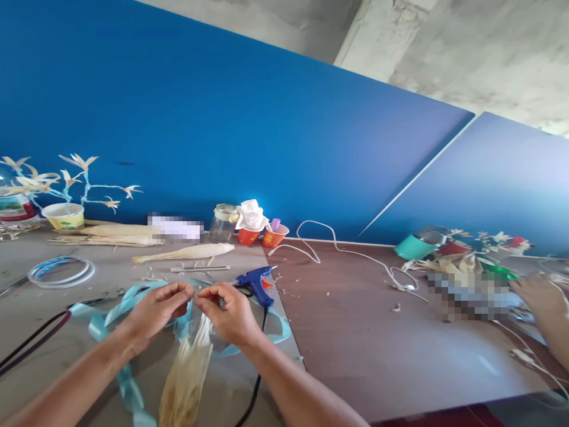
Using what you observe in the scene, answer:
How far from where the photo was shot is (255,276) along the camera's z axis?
0.447 m

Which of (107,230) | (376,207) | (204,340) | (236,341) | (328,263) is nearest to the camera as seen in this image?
(236,341)

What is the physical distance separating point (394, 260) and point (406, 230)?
0.153 m

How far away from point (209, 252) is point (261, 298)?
0.189m

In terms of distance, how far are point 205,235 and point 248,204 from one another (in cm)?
19.2

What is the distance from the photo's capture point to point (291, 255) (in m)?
0.602

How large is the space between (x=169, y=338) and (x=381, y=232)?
0.751 metres

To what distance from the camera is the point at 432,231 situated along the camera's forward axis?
78.2cm

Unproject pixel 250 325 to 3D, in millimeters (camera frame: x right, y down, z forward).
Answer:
(-48, 207, 258)

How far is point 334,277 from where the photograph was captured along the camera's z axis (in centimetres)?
57.6

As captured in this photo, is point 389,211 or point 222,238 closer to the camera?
point 222,238

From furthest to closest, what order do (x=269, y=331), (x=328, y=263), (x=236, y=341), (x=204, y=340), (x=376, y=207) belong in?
(x=376, y=207) > (x=328, y=263) > (x=269, y=331) > (x=204, y=340) > (x=236, y=341)

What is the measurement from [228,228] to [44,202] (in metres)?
0.462

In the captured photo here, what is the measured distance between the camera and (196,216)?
519 mm

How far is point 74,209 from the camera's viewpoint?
36.0 cm

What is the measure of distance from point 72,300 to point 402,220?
3.084 feet

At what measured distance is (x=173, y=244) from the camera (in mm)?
479

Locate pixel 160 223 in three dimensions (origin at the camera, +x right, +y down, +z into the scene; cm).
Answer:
(-36.8, 4.1, 50.1)

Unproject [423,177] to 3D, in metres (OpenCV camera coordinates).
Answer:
(0.405, -0.144, 0.666)

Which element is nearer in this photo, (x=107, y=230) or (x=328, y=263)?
(x=107, y=230)

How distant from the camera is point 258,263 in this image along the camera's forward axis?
513 mm

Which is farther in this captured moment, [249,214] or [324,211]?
[324,211]

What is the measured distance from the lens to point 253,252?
55.9 cm
